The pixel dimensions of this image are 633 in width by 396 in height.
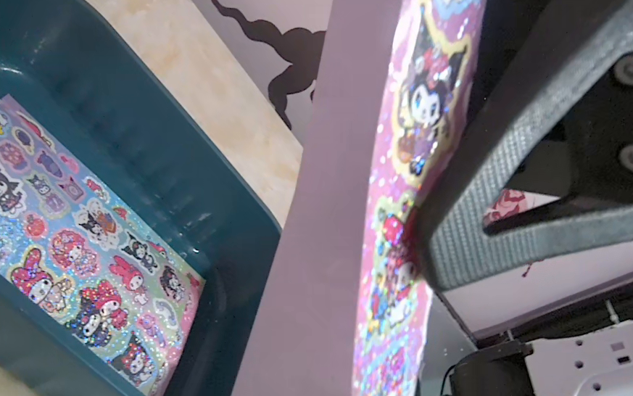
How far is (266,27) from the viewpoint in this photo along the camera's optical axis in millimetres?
616

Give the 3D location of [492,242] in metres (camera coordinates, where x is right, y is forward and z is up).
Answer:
(0.038, 0.105, -0.009)

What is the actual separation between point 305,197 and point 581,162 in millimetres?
76

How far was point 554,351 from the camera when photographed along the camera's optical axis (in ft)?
1.292

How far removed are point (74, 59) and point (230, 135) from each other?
195 millimetres

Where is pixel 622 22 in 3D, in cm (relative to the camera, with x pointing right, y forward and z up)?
(6.4, 10.2, 3.4)

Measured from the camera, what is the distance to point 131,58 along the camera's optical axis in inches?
11.67

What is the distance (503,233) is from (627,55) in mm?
47

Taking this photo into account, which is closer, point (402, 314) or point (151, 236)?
point (402, 314)

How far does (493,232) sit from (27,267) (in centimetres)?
23.3

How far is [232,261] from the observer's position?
356mm

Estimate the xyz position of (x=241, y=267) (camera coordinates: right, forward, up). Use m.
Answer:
(-0.055, 0.354, -0.047)

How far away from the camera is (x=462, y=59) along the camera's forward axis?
0.339 feet

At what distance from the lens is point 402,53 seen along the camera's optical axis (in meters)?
0.092

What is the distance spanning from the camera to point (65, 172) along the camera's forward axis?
293 mm

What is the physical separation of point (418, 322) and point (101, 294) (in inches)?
8.61

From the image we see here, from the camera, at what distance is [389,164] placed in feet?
0.310

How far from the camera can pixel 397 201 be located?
0.098 m

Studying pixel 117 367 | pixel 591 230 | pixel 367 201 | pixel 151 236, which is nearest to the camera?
pixel 367 201

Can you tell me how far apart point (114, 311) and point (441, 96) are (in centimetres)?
23.7

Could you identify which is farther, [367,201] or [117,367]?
[117,367]

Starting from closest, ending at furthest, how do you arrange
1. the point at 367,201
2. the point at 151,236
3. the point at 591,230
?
the point at 367,201
the point at 591,230
the point at 151,236
